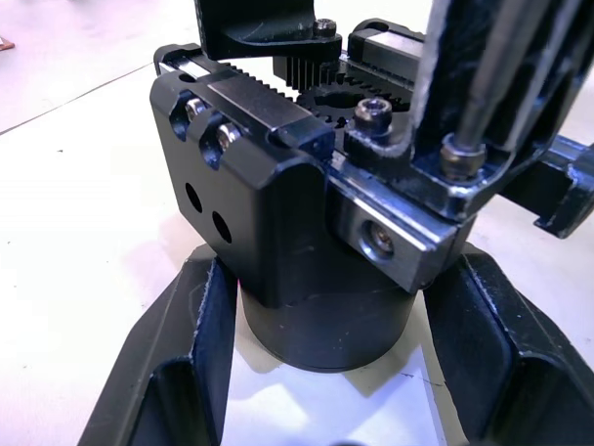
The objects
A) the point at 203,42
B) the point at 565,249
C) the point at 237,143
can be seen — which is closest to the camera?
the point at 237,143

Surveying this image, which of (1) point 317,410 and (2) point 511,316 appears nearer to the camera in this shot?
(2) point 511,316

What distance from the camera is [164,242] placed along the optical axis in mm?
123

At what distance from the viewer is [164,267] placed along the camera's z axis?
0.115 metres

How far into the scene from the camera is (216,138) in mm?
64

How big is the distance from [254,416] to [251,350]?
0.053ft

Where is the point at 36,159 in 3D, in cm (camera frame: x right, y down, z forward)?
(-11.1, -2.7, 16.2)

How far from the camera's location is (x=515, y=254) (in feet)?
0.388

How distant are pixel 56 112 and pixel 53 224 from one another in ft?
0.317

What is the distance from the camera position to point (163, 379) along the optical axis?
2.28 inches

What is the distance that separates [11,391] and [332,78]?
101 mm

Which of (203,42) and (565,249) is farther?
(565,249)

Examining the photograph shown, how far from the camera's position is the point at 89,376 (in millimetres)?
90

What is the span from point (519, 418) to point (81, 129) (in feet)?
0.652

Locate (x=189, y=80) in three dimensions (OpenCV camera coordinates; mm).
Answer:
(-21, -27, 73)

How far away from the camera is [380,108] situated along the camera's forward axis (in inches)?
2.21

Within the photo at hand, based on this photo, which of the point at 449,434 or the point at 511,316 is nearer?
the point at 511,316

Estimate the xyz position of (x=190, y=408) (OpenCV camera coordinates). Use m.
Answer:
(-0.017, 0.030, 0.062)

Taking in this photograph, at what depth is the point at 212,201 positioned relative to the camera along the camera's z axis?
6.7 centimetres

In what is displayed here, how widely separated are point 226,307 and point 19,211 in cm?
10.5

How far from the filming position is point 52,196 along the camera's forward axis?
5.60 inches

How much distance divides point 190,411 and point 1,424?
52 mm

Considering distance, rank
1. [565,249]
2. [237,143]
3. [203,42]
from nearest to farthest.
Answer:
[237,143] < [203,42] < [565,249]
